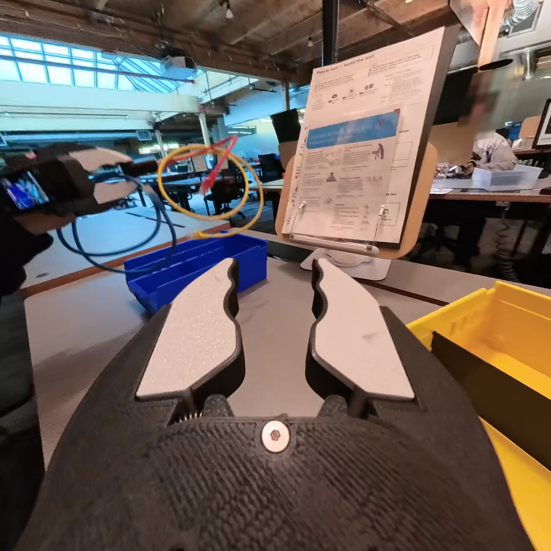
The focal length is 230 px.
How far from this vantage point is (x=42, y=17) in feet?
11.173

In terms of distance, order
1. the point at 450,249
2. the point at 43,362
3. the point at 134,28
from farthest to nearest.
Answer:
the point at 134,28, the point at 450,249, the point at 43,362

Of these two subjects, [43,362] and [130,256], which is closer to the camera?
[43,362]

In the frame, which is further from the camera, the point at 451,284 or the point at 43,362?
the point at 451,284

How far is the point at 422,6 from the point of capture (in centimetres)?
432.4

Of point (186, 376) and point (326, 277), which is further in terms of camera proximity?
point (326, 277)

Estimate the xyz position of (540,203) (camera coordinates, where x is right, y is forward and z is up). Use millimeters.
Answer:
(1344, 1172, 365)

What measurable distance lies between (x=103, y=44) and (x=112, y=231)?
5.122m

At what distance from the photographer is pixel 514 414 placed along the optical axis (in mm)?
233

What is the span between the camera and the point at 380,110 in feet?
1.617

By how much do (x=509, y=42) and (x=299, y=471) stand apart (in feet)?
26.625

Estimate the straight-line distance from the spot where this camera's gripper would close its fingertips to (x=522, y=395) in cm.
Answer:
27.8

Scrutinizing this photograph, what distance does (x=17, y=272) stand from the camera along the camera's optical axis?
34.1 centimetres

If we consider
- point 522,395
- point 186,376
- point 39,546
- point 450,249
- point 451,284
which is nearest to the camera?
point 39,546

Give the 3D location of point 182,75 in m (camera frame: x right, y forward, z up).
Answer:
(-1.882, 4.671, 4.033)

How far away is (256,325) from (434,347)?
0.288m

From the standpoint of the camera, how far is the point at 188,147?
1.284 ft

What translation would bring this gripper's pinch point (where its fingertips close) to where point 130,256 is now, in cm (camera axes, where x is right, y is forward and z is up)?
(-52.5, 69.1, 6.0)

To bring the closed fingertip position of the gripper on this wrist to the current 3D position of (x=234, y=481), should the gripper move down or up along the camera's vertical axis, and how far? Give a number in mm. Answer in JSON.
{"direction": "down", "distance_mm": 47}

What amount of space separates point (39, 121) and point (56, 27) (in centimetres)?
202.1

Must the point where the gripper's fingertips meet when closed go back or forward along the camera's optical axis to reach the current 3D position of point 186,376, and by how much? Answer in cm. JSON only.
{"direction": "back", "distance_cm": 7.9}

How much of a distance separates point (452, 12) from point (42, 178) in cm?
744.9

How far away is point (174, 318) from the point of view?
86 millimetres

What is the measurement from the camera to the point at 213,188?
3.701 metres

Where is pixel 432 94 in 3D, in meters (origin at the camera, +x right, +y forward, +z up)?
(0.300, 0.443, 0.347)

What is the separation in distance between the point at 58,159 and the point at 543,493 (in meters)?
0.559

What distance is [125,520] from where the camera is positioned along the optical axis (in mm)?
39
